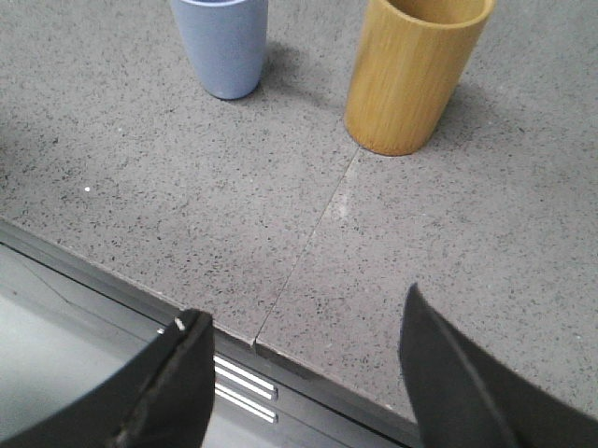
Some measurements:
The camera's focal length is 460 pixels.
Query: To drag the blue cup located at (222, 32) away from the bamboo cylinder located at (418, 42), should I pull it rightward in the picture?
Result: no
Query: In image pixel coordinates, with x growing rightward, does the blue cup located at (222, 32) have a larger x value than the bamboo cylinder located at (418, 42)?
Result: no
